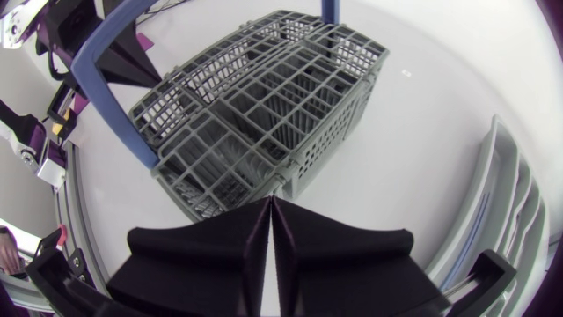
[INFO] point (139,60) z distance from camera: 5.7 inches.
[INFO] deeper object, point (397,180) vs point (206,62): Point (397,180).
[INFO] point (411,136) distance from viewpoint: 9.5 inches.
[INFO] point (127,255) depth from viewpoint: 7.7 inches.
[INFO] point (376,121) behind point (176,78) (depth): 3.7 inches.
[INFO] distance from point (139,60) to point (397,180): 12.4 inches.
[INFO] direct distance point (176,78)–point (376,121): 10.1 inches.
